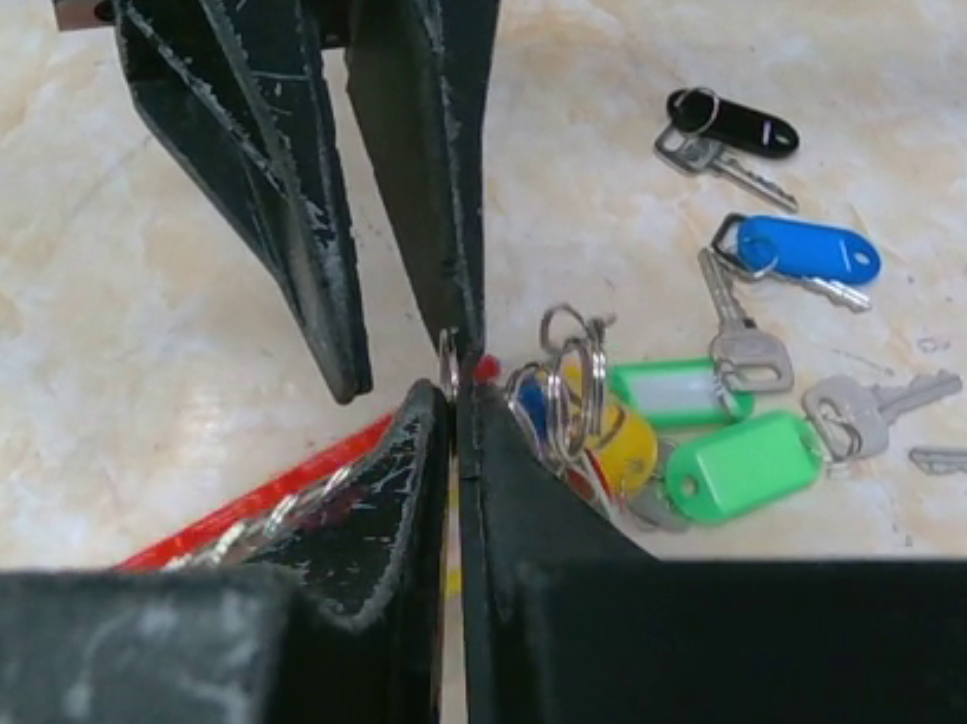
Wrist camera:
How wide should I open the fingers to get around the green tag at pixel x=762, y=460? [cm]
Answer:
2.1 cm
